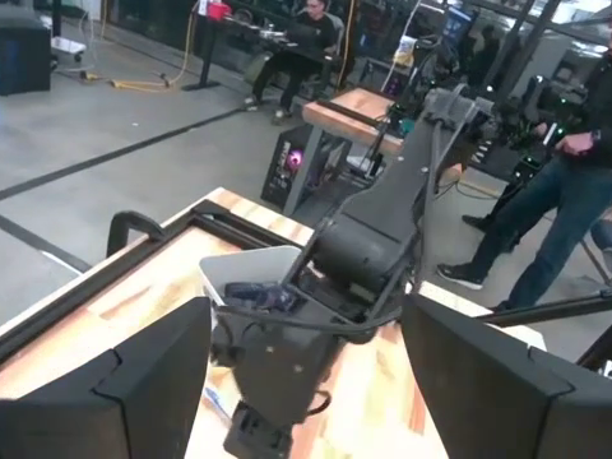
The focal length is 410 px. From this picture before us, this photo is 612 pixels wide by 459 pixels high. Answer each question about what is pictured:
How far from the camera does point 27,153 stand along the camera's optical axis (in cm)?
244.4

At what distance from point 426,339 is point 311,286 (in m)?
0.243

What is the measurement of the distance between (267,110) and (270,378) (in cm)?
480.6

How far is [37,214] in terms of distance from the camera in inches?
78.34

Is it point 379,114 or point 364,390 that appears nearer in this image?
point 364,390

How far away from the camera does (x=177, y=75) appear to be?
15.597 feet

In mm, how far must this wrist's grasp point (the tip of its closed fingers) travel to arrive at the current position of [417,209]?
269

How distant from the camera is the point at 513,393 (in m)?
0.068

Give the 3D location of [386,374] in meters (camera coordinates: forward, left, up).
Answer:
(0.643, -0.123, -0.223)

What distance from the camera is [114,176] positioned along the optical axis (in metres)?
2.545

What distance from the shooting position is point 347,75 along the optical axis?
13.674 ft

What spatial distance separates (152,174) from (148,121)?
3.147ft

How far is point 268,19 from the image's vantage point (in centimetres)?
430.4

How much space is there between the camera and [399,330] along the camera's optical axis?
74.7 cm

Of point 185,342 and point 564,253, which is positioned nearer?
point 185,342

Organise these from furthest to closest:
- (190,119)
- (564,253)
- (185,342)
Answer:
(190,119)
(564,253)
(185,342)

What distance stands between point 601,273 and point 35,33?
4852mm

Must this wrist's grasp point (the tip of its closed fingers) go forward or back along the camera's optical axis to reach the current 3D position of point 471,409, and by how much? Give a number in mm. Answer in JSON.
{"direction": "back", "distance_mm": 31}

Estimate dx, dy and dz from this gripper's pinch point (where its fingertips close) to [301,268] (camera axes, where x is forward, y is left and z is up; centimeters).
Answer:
(23.3, 0.6, -1.2)

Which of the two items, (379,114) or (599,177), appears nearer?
(599,177)

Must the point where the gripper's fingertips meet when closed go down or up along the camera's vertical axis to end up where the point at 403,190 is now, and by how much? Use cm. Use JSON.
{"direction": "up", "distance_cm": 5.4}

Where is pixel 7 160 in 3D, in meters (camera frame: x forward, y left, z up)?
(2.313, 1.782, 0.415)

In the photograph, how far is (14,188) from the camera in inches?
82.91

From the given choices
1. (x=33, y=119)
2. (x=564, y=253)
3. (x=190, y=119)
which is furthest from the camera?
(x=190, y=119)

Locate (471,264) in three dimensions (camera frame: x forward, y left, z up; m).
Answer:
(2.690, -1.036, -0.223)

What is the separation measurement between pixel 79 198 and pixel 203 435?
2154 millimetres

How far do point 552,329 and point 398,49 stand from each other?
2392 mm
